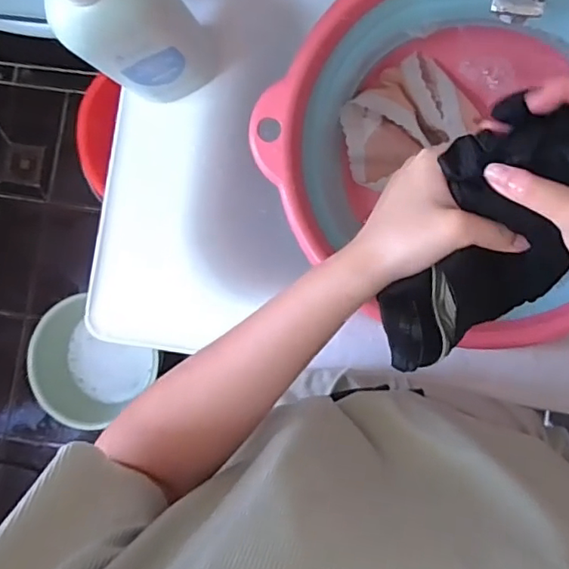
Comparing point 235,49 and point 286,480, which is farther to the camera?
point 235,49

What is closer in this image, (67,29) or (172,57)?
(67,29)

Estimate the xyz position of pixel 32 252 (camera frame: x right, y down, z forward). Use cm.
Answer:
(-68.9, -9.6, 161.2)

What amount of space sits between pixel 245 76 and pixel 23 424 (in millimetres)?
1478

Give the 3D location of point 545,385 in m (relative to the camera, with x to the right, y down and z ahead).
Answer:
(0.235, 0.091, 0.477)

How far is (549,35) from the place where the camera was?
490 millimetres

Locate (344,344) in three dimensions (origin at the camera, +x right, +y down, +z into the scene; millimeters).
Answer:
(57, 54, 513)

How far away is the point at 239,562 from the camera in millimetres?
244

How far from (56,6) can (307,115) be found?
8.79 inches

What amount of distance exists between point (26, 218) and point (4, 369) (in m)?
0.433

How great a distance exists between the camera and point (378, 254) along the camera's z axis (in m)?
0.319

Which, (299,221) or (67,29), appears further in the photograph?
(299,221)

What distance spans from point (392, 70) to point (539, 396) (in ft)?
1.160

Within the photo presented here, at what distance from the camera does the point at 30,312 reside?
162.2 centimetres

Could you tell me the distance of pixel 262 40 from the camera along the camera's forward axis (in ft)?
1.769

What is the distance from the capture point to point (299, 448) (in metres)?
0.322

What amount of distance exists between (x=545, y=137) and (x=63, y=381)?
4.714 feet

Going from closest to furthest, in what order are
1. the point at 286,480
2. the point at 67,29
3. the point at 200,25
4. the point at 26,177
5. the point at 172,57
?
1. the point at 286,480
2. the point at 67,29
3. the point at 172,57
4. the point at 200,25
5. the point at 26,177

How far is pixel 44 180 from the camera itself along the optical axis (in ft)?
5.240

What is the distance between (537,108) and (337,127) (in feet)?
0.960

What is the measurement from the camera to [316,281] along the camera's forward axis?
336mm

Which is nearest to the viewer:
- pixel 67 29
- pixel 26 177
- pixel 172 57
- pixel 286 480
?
pixel 286 480

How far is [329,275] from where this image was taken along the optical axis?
13.06 inches
